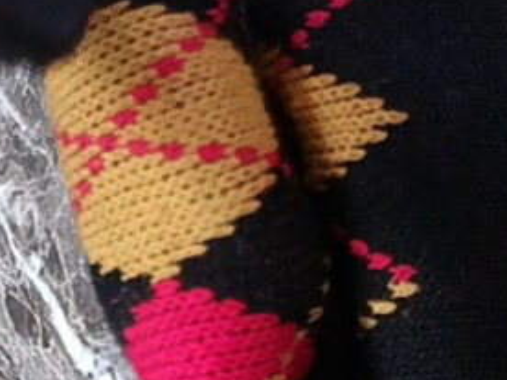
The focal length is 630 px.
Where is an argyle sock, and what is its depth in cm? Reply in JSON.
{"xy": [204, 241], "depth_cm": 6.7}
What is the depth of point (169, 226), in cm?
6.7
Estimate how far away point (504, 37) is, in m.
0.063
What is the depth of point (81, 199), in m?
0.074
